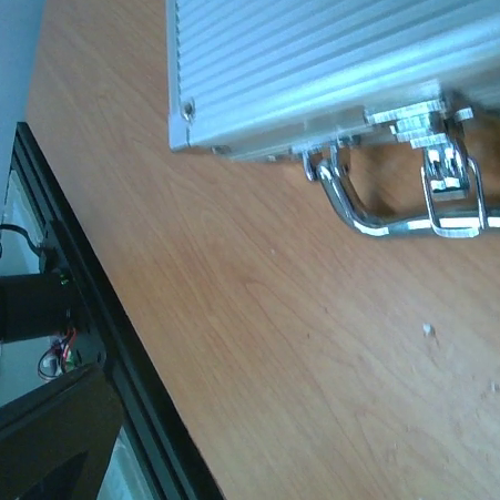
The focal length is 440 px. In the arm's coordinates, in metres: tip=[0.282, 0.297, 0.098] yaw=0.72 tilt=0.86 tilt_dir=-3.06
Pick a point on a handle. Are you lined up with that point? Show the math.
Handle: at (468, 213)
Spot straight below the gripper: (481, 330)
Gap right in the picture ≈ 0.002 m
Gap up in the picture ≈ 0.041 m
Picture right, in the arm's axes = (cos(yaw), sin(yaw)) = (cos(0.72), sin(0.72)) = (0.752, 0.659)
Picture up, in the arm's axes = (-sin(yaw), cos(yaw)) = (-0.659, 0.752)
Move = gap right * picture right + gap up * picture up = 0.002 * (0.752, 0.659) + 0.041 * (-0.659, 0.752) = (-0.026, 0.032) m
Target = tip + move = (0.282, 0.297) + (-0.026, 0.032) = (0.256, 0.329) m
Distance to move = sqrt((-0.026)^2 + 0.032^2) = 0.041 m
Lined up (within 0.02 m)? 0.041 >= 0.02, so no
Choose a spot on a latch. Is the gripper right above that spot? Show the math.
Latch: at (449, 182)
Spot straight below the gripper: (481, 330)
Gap right in the picture ≈ -0.001 m
Gap up in the picture ≈ 0.052 m
Picture right, in the arm's axes = (cos(yaw), sin(yaw)) = (cos(0.72), sin(0.72)) = (0.752, 0.659)
Picture up, in the arm's axes = (-sin(yaw), cos(yaw)) = (-0.659, 0.752)
Move = gap right * picture right + gap up * picture up = -0.001 * (0.752, 0.659) + 0.052 * (-0.659, 0.752) = (-0.035, 0.038) m
Target = tip + move = (0.282, 0.297) + (-0.035, 0.038) = (0.247, 0.335) m
Distance to move = sqrt((-0.035)^2 + 0.038^2) = 0.052 m
Lined up (within 0.02 m)? 0.052 >= 0.02, so no
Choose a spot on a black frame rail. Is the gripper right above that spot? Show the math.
Black frame rail: at (102, 313)
Spot straight below the gripper: (481, 330)
Gap right in the picture ≈ -0.351 m
Gap up in the picture ≈ -0.036 m (measured parallel to the ground, though from here the point appears above the landing spot)
Picture right, in the arm's axes = (cos(yaw), sin(yaw)) = (cos(0.72), sin(0.72)) = (0.752, 0.659)
Picture up, in the arm's axes = (-sin(yaw), cos(yaw)) = (-0.659, 0.752)
Move = gap right * picture right + gap up * picture up = -0.351 * (0.752, 0.659) + (-0.036) * (-0.659, 0.752) = (-0.240, -0.258) m
Target = tip + move = (0.282, 0.297) + (-0.240, -0.258) = (0.042, 0.039) m
Distance to move = sqrt((-0.240)^2 + (-0.258)^2) = 0.352 m
Lined up (within 0.02 m)? 0.352 >= 0.02, so no
